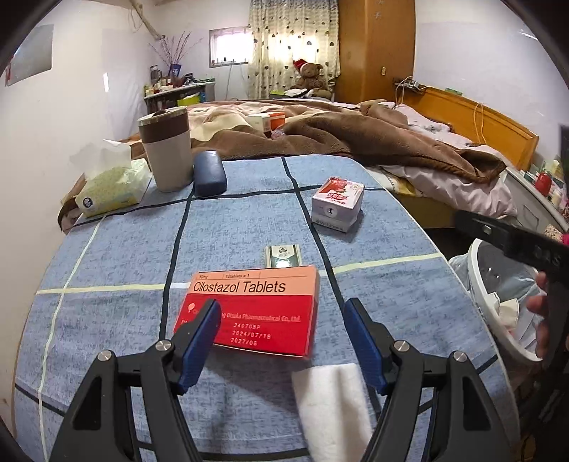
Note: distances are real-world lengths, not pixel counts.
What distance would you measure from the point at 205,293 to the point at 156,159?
0.253 m

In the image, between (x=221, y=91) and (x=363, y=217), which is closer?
(x=363, y=217)

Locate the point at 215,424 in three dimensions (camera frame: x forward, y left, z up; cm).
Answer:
(10.9, 4.6, -12.5)

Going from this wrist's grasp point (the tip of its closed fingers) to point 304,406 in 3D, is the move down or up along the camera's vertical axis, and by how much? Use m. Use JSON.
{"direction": "down", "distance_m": 0.068}

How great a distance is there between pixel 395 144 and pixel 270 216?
0.556 meters

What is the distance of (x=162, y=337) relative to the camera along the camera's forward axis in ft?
0.509

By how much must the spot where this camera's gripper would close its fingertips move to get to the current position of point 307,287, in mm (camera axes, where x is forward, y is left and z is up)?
(2, -16, 9)

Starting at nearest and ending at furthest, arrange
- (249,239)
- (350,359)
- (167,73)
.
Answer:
1. (350,359)
2. (249,239)
3. (167,73)

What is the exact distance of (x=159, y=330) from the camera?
15.9 centimetres

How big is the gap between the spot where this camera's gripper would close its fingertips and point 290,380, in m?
0.063

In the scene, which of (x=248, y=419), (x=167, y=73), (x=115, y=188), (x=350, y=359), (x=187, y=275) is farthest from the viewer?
(x=167, y=73)

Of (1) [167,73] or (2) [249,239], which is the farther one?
(1) [167,73]

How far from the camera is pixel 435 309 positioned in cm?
17.3

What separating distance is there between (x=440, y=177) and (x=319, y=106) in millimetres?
1139

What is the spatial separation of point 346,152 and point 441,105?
1.348 meters

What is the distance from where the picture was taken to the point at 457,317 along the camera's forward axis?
0.533 feet

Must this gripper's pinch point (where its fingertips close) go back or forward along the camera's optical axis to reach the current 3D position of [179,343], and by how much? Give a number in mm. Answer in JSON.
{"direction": "back", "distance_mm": 56}

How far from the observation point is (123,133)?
1.377 m

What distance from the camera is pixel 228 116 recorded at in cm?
70.4

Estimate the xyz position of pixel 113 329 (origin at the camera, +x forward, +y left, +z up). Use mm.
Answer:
(152, 160, -80)

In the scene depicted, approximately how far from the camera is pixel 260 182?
328 millimetres

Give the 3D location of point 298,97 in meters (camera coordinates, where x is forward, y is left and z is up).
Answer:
(1.897, -0.178, 1.531)

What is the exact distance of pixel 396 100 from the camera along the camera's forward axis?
146.6 cm

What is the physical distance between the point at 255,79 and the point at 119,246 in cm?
253.4

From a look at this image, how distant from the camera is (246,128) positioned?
2.105 feet

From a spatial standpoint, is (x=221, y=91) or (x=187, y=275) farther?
(x=221, y=91)

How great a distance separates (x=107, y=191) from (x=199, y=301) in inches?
11.01
